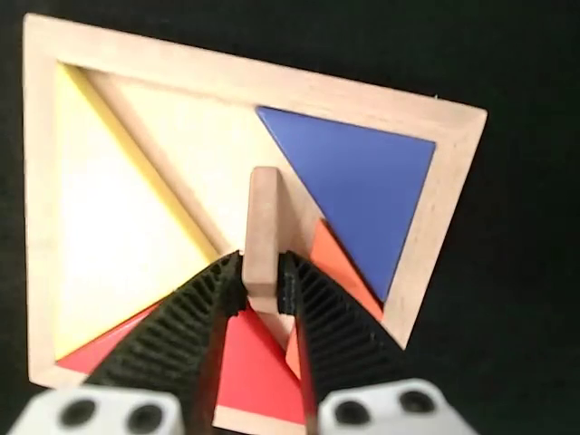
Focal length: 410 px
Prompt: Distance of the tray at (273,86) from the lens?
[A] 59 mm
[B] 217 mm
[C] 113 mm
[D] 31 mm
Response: C

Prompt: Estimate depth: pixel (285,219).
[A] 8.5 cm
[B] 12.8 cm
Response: B

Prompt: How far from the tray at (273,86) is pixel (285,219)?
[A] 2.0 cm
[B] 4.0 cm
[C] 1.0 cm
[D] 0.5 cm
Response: B

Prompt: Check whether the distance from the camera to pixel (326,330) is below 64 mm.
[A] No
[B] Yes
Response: A

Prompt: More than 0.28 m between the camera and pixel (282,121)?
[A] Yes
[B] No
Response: B

